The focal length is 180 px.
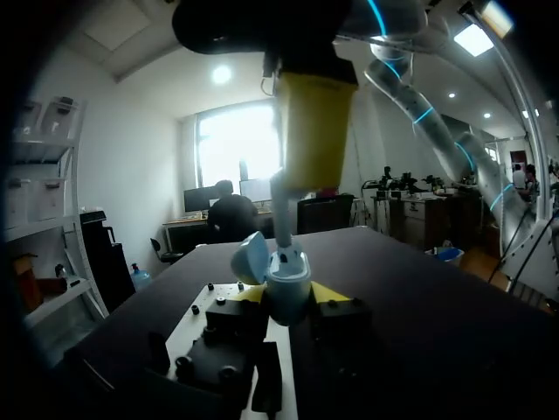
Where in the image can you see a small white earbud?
(282, 215)

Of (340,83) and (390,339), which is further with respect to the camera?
(390,339)

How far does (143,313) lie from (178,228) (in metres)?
2.312

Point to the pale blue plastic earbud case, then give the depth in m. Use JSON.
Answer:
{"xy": [286, 284], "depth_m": 0.089}

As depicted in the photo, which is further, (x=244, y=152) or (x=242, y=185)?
(x=244, y=152)

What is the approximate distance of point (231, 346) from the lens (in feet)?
0.198

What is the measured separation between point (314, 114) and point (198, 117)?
342.8 cm

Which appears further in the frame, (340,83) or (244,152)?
(244,152)

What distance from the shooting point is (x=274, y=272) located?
9.3 centimetres

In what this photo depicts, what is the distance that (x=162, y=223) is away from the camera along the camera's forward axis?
2095 millimetres

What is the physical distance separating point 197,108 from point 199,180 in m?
1.231

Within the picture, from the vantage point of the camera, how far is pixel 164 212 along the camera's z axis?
216.2 centimetres

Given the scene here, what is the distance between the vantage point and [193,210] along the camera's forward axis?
8.144ft

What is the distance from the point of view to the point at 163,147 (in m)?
2.149

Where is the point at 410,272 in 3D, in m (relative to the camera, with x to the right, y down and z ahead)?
(0.233, 0.110, 0.278)

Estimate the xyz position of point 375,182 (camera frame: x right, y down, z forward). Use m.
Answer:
(1.081, -0.392, 2.070)

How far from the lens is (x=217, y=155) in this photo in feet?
8.859

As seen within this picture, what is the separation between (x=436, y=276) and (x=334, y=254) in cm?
26.3

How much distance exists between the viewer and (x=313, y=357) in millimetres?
147
